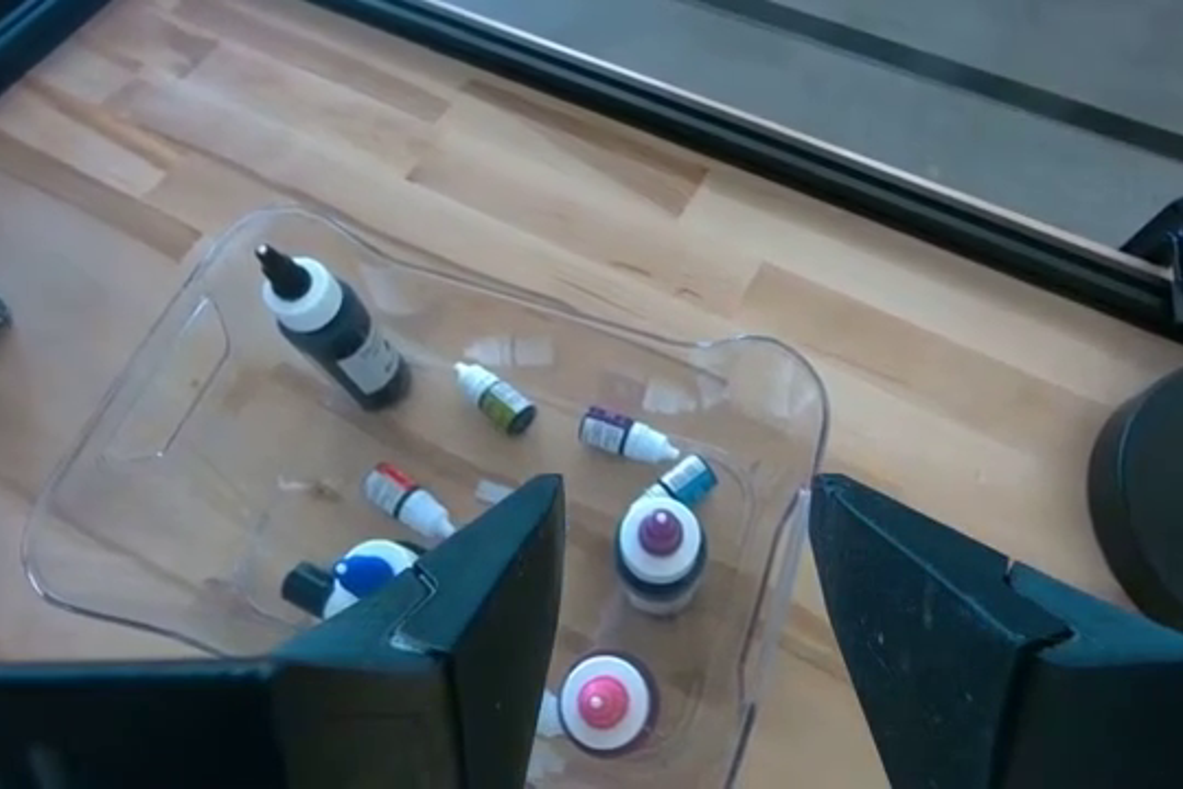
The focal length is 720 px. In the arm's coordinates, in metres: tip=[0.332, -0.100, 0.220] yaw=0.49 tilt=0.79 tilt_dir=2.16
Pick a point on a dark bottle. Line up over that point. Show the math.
Dark bottle: at (312, 299)
Spot straight below the gripper: (711, 649)
Gap right in the image ~ -0.156 m
Gap up in the image ~ 0.125 m
Image right, in the arm's axes = (cos(yaw), sin(yaw)) = (cos(0.49), sin(0.49)) = (0.882, 0.471)
Image up, in the arm's axes = (-sin(yaw), cos(yaw)) = (-0.471, 0.882)
Move = gap right * image right + gap up * image up = -0.156 * (0.882, 0.471) + 0.125 * (-0.471, 0.882) = (-0.196, 0.037) m
Goal = tip + move = (0.332, -0.100) + (-0.196, 0.037) = (0.136, -0.063) m
Distance to move = sqrt((-0.196)**2 + 0.037**2) = 0.199 m
Lined up before the move (within 0.02 m)? 0.199 >= 0.02, so no
